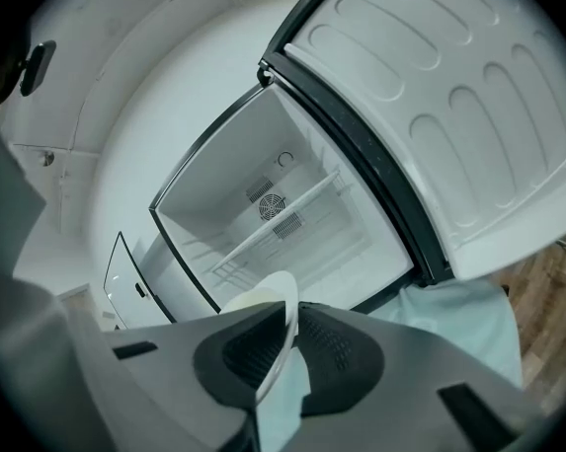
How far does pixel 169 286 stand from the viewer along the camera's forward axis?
1.152 m

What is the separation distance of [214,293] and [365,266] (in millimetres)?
344

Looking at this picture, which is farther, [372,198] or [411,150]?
[372,198]

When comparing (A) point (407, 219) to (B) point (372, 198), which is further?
(B) point (372, 198)

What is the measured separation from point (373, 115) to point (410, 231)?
154 mm

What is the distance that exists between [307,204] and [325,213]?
58mm

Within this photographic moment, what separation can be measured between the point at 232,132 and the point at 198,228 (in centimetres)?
26.0

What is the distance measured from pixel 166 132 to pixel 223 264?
1102mm

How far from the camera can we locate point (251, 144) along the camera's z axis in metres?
0.331

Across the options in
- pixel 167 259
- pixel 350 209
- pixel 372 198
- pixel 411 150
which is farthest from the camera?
pixel 167 259

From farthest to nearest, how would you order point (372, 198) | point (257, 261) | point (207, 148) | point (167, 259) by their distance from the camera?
point (167, 259) → point (257, 261) → point (207, 148) → point (372, 198)

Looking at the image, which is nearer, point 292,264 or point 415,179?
point 415,179

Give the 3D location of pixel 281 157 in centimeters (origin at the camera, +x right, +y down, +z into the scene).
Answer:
(-0.7, -20.5, 42.4)

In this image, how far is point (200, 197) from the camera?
0.377 metres

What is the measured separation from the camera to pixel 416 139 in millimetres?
114

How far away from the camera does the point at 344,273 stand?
1.108ft

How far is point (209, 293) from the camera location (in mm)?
294

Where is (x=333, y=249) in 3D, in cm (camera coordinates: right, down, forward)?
(15.2, 7.0, 43.2)

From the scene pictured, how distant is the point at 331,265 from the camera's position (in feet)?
1.421

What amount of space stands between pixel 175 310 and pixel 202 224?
140.9 centimetres

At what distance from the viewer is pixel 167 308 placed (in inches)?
47.32

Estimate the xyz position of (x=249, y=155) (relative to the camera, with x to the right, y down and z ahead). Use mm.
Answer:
(-88, -183, 364)

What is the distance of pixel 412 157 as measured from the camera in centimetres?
12.3
